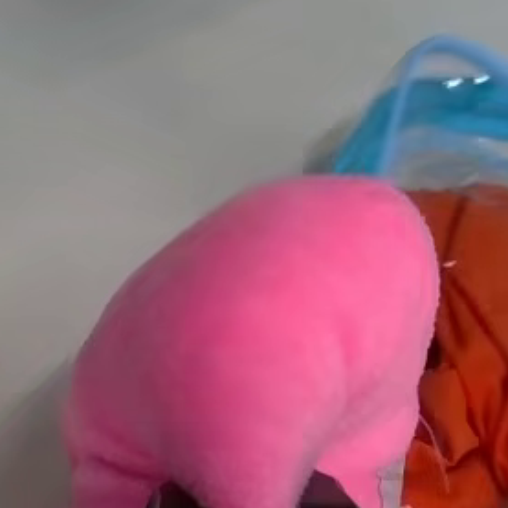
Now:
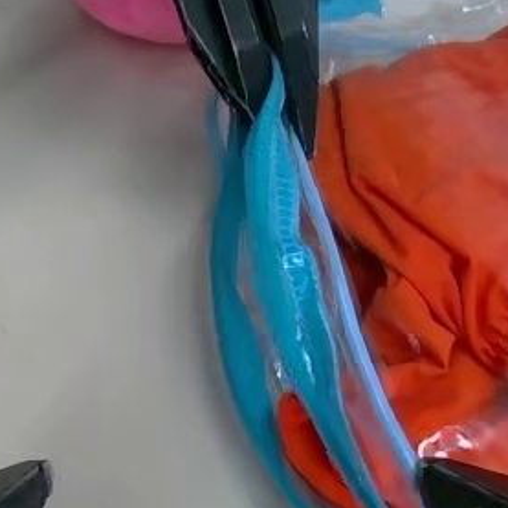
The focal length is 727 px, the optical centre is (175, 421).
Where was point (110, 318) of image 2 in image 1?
hidden
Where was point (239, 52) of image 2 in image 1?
moved
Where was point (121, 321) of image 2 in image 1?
hidden
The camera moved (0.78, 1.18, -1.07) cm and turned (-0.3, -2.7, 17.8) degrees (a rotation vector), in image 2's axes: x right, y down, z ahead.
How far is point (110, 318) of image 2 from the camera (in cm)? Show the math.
Match in image 1: hidden, so can't triangulate
Estimated depth: about 20.0 cm
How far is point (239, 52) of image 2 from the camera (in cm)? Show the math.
Match in image 1: it moved, so can't triangulate
Estimated depth: about 14.4 cm
